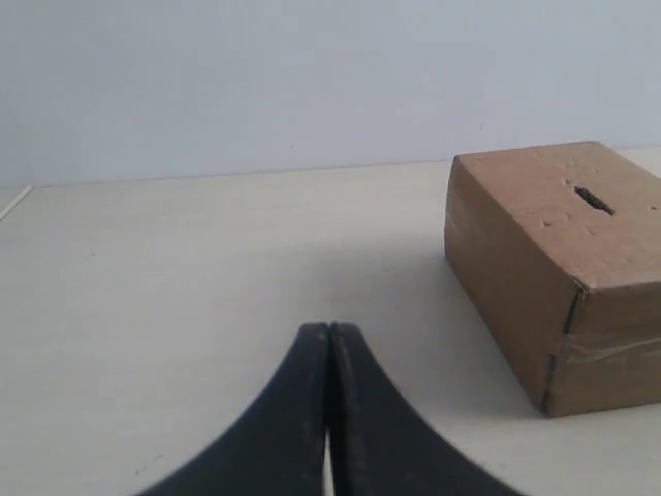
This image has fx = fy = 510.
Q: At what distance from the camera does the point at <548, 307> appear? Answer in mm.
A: 303 mm.
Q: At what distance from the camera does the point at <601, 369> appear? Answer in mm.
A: 308 mm.
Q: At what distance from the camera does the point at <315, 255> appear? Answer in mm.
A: 504 mm.
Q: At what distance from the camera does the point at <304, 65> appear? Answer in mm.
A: 617 mm.
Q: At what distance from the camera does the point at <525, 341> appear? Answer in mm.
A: 338 mm.
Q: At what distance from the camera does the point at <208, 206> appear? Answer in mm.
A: 606 mm.
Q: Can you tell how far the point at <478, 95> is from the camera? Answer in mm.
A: 652 mm.
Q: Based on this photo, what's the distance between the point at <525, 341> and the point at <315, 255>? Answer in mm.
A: 224 mm.
